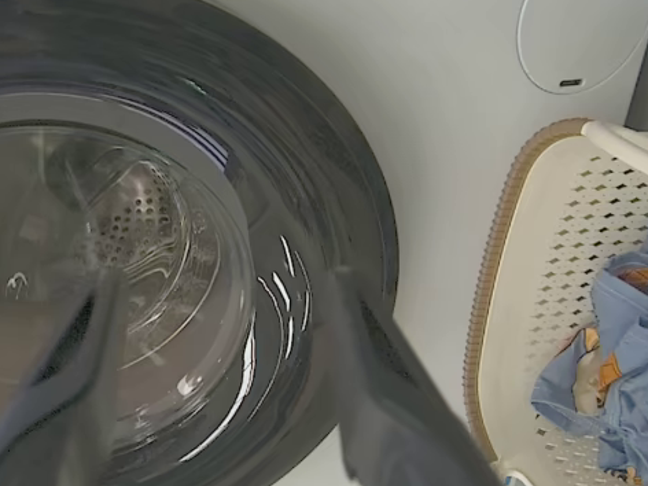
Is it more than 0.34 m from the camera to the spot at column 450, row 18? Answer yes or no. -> yes
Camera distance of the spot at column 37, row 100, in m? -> 0.340
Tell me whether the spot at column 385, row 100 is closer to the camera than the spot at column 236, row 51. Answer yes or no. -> no
